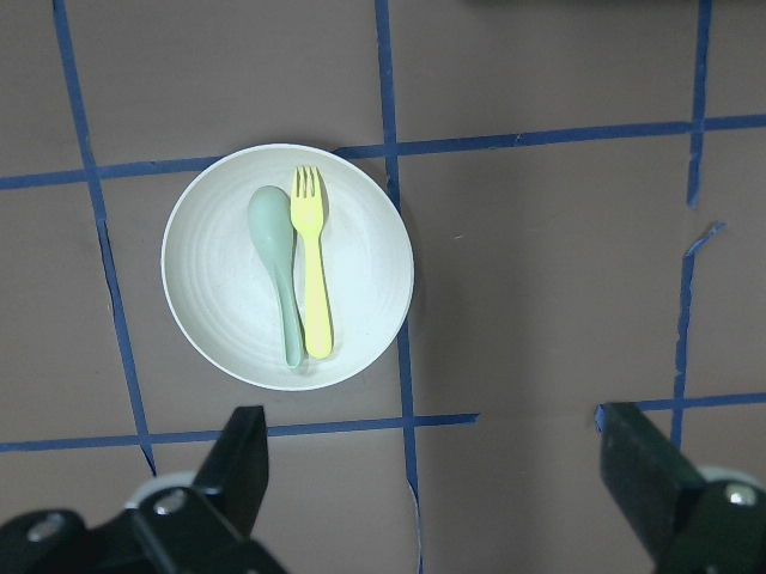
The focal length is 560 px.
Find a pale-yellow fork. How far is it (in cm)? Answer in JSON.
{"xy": [312, 282], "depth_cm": 45.5}
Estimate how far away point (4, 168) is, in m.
0.44
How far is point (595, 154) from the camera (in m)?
0.44
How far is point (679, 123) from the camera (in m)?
0.43
